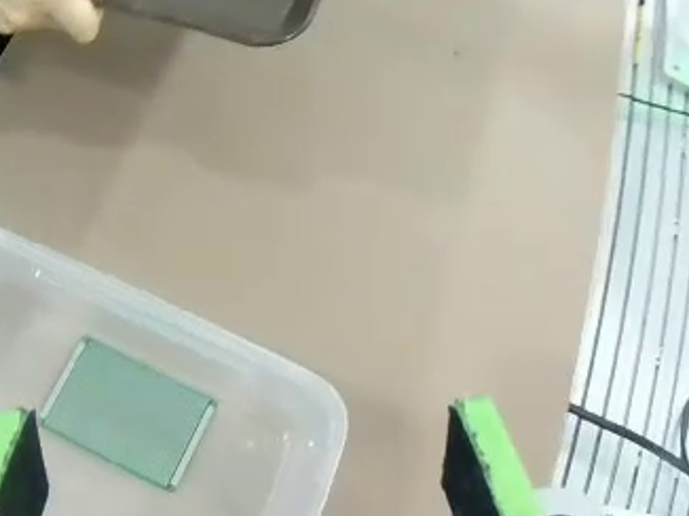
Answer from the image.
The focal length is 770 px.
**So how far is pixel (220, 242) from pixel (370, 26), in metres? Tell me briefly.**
About 0.271 m apart.

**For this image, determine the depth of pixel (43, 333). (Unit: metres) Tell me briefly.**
About 0.569 m.

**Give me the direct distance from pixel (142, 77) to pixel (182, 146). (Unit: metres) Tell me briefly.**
~0.080 m

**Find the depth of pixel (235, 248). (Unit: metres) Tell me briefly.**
Approximately 0.629 m.

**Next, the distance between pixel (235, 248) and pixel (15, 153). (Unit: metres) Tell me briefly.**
~0.209 m

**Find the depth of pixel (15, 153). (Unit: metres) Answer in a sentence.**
Its depth is about 0.611 m.

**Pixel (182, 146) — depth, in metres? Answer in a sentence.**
I'd estimate 0.647 m.

